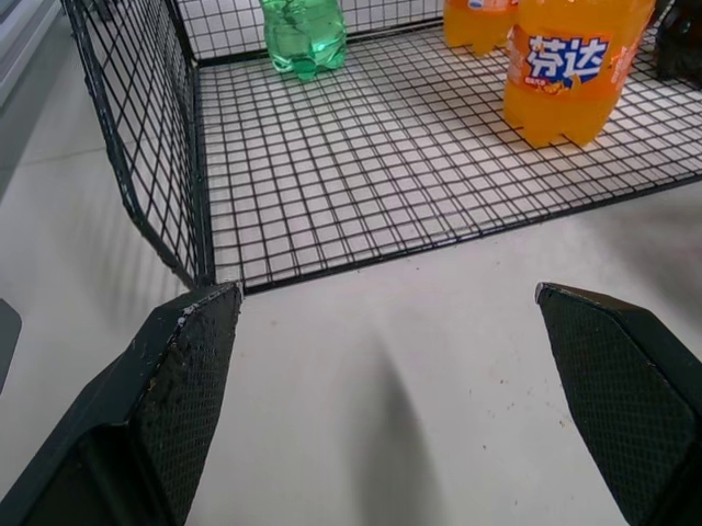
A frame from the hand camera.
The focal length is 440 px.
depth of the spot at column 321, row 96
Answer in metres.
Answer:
0.313 m, roughly.
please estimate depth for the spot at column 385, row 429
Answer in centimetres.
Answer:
14.5 cm, roughly.
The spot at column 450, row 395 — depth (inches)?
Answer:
It's roughly 6.0 in from the lens.
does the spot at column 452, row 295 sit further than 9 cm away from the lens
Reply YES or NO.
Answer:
YES
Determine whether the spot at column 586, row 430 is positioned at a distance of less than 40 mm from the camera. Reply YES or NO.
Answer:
NO
